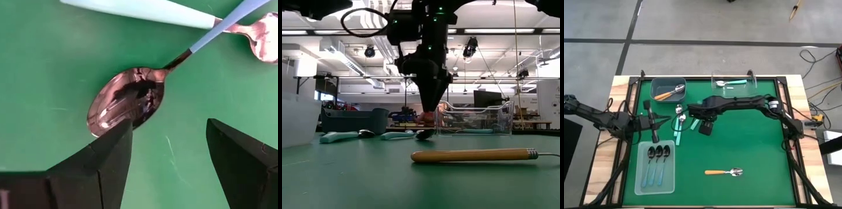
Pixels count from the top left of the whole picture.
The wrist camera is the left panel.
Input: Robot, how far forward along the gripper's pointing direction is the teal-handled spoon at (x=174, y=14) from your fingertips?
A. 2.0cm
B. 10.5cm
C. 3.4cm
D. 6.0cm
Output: D. 6.0cm
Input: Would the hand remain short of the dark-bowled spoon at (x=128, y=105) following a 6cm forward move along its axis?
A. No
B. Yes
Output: A. No
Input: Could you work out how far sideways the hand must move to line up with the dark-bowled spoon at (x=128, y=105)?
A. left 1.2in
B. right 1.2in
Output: A. left 1.2in
